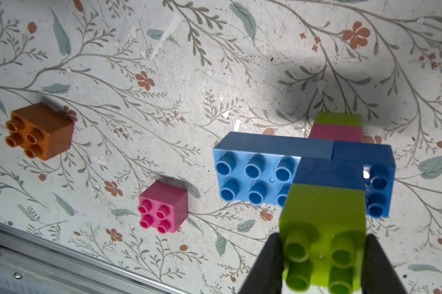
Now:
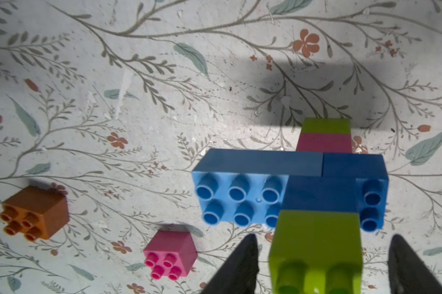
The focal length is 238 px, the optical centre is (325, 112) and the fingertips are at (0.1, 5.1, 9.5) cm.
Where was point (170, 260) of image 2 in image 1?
[163, 211]
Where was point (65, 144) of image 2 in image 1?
[91, 71]
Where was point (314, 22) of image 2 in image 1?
[369, 18]
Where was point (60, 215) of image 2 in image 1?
[62, 140]
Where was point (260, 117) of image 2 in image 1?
[291, 94]
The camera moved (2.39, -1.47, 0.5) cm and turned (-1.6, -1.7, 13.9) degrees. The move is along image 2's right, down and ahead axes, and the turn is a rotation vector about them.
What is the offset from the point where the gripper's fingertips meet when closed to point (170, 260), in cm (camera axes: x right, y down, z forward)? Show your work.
Match in image 1: (163, 211)
Lens distortion: small
With the camera's turn undone = (163, 211) rotated by (1.6, 1.7, -13.9) degrees = (202, 236)
Disparity in x = 202 - 170 = 32 px
Pixels from centre = 202 - 325 = -123 px
Depth = (focal length · move right - pixels from centre · move ahead) / disparity = (238 · 2.39 - (-123) · 0.5) / 32 = (568.82 - (-61.5)) / 32 = 630.32 / 32 = 19.7 cm
Right of the camera ≈ -12.9 cm
Down from the camera ≈ 11.5 cm
From the fingertips = (right, down, depth) - fingertips = (-12.9, 11.5, 19.7) - (0.1, 5.1, 9.5) = (-13.0, 6.4, 10.2) cm
Between the fingers? no
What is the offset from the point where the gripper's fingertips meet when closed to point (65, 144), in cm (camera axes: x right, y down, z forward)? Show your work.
Match in image 1: (91, 71)
Lens distortion: small
With the camera's turn undone = (91, 71) rotated by (1.6, 1.7, -13.9) degrees = (100, 121)
Disparity in x = 100 - 65 = 35 px
Pixels from centre = 100 - 325 = -225 px
Depth = (focal length · move right - pixels from centre · move ahead) / disparity = (238 · 2.39 - (-225) · 0.5) / 35 = (568.82 - (-112.5)) / 35 = 681.32 / 35 = 19.5 cm
Right of the camera ≈ -21.5 cm
Down from the camera ≈ 2.5 cm
From the fingertips = (right, down, depth) - fingertips = (-21.5, 2.5, 19.5) - (0.1, 5.1, 9.5) = (-21.6, -2.6, 10.0) cm
Between the fingers? no
